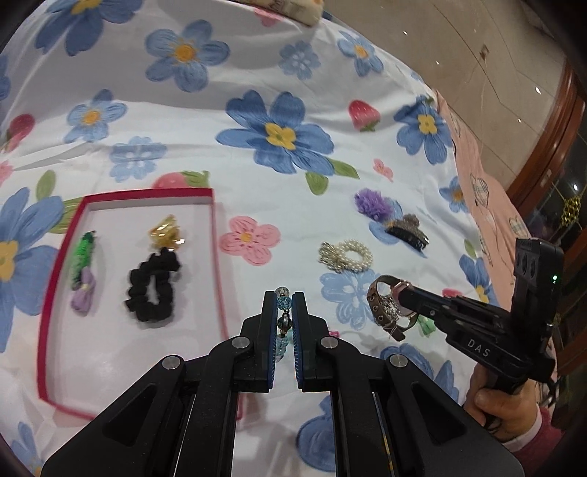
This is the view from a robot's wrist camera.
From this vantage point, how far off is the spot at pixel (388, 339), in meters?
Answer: about 0.253m
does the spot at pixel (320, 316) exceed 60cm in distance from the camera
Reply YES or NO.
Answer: NO
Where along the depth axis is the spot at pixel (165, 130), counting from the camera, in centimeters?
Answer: about 36.1cm
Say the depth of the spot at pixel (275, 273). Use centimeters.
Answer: about 27.8cm
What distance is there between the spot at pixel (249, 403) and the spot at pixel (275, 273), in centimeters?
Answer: about 15.7cm
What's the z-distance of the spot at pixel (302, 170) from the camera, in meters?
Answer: about 0.445m
